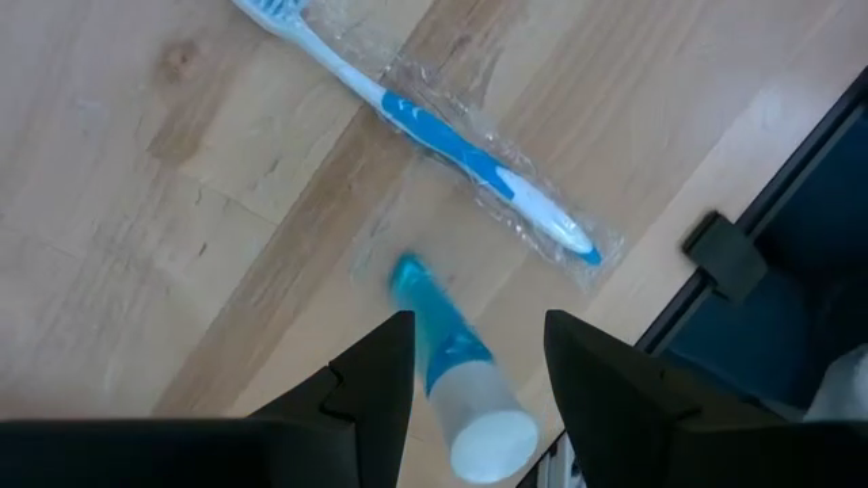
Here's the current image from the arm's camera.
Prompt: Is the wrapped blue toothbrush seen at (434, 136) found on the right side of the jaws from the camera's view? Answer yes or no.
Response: No.

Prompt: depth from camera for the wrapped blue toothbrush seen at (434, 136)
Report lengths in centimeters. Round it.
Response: Roughly 15 cm.

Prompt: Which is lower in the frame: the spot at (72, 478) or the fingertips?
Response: The spot at (72, 478).

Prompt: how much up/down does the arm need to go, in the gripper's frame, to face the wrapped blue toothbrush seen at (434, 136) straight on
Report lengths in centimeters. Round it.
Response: Up 4 cm.

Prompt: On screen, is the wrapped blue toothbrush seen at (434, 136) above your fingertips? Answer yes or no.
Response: Yes.

